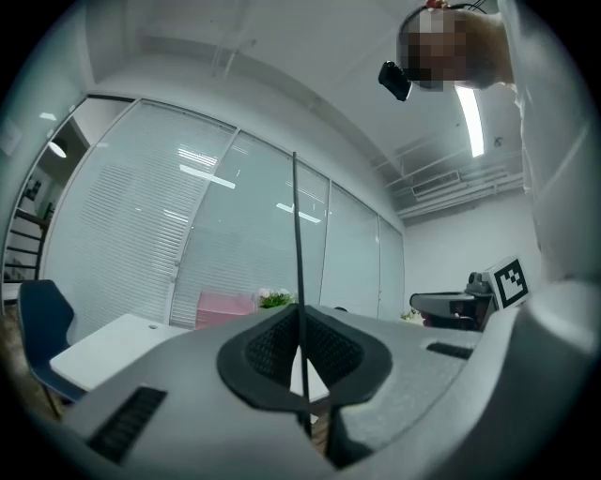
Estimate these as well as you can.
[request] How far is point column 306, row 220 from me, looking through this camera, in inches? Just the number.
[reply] 50.2
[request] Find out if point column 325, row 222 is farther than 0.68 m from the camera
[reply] Yes.
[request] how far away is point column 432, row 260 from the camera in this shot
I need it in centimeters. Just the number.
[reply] 229.6
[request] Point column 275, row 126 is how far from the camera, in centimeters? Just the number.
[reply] 128.2
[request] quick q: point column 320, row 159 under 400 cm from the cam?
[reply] Yes.
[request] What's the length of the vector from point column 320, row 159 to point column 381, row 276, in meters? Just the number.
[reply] 1.831
